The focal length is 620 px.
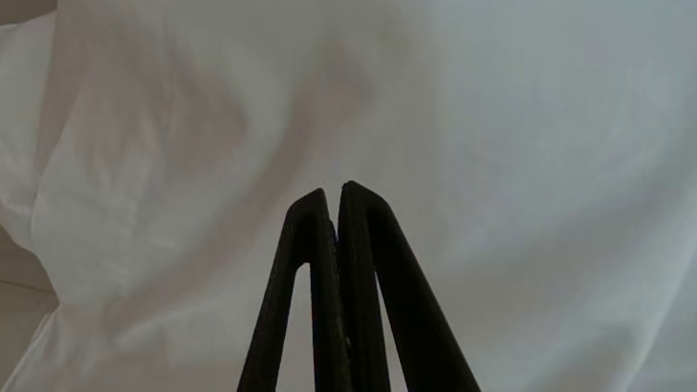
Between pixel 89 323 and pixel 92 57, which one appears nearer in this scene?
pixel 92 57

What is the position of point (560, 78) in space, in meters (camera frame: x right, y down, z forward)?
(0.052, -0.029, 0.163)

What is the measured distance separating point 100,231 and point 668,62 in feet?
0.663

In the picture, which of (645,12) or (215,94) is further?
(215,94)

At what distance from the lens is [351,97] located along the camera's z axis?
177 mm

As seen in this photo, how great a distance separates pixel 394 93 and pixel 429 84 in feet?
0.033

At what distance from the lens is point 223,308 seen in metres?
0.236

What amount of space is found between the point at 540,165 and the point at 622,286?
0.159ft

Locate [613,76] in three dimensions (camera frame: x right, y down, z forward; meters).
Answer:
(0.064, -0.029, 0.162)

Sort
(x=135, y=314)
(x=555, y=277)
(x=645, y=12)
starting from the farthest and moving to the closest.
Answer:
(x=135, y=314), (x=555, y=277), (x=645, y=12)

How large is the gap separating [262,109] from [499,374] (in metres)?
0.120

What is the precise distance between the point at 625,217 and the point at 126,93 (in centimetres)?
16.3

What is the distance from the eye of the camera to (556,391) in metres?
0.219

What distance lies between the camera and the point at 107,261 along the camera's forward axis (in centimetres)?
25.2

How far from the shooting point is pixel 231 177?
20.5 cm

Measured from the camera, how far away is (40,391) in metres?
0.357

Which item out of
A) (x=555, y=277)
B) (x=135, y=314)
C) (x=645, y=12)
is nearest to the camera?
(x=645, y=12)

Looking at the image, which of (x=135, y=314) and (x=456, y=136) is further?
(x=135, y=314)

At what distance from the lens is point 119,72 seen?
0.213 meters

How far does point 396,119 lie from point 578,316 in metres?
0.086

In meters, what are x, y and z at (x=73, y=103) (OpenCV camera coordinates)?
(-0.109, -0.037, 0.239)

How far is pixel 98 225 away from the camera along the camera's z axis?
9.61 inches

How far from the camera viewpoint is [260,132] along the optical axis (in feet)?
0.631
